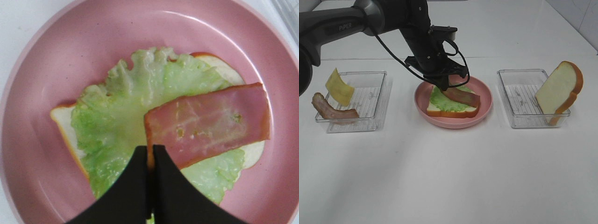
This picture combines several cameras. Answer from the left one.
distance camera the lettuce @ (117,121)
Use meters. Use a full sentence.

The distance between the lens and the lettuce @ (117,121) is 0.144m.

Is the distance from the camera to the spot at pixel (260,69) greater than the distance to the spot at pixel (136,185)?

Yep

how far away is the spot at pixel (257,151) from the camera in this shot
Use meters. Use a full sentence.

The spot at pixel (257,151) appears at a camera distance of 0.167m.

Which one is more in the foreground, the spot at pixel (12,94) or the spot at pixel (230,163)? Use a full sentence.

Of the spot at pixel (12,94) and the spot at pixel (230,163), the shallower in depth is the spot at pixel (12,94).

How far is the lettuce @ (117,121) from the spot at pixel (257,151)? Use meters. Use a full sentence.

Between the lettuce @ (117,121) and the spot at pixel (257,151), the distance is 0.103m.

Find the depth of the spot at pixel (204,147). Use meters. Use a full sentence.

The camera is separated from the spot at pixel (204,147) by 0.147m.

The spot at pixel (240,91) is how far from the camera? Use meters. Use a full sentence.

In camera coordinates, the spot at pixel (240,91) has a depth of 0.155m.

